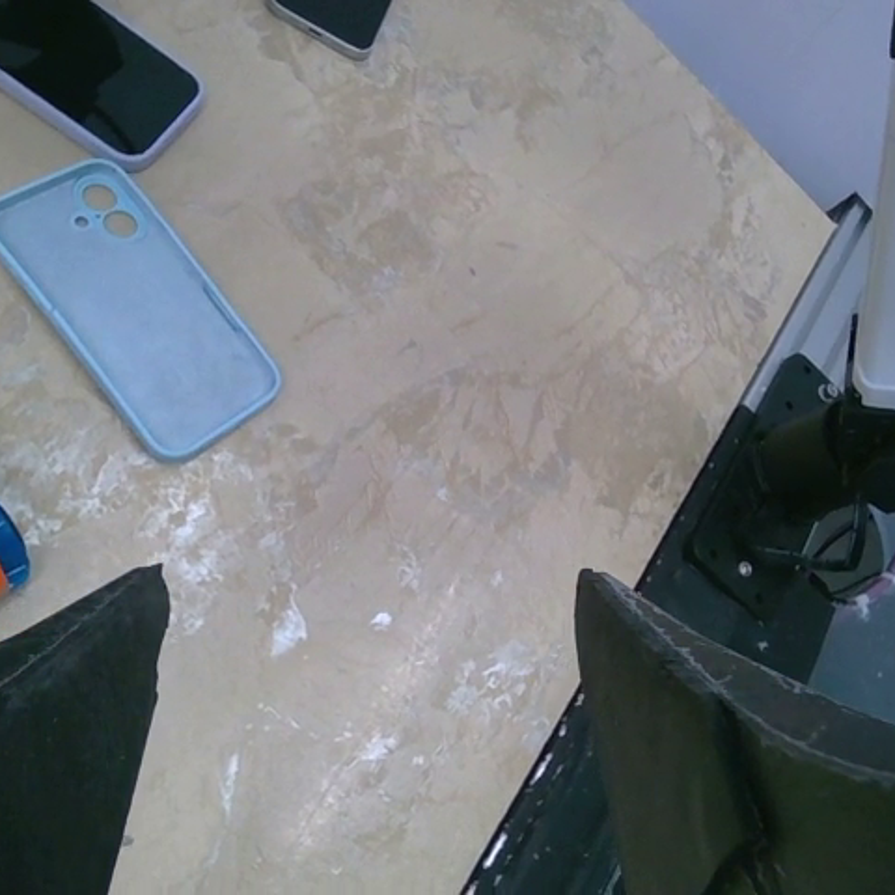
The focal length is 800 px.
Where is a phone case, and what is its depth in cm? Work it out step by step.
Pixel: (135, 306)
Edge pixels: (37, 182), (229, 429)
Apparent size = √((229 - 37)² + (429 - 182)²) = 313 px
Real size ≈ 15.3 cm
Depth = focal length × real size / apparent size = 800 × 15.3 / 313 = 39.1 cm
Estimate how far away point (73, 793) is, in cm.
10.6
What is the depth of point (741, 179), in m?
0.629
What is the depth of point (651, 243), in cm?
56.3
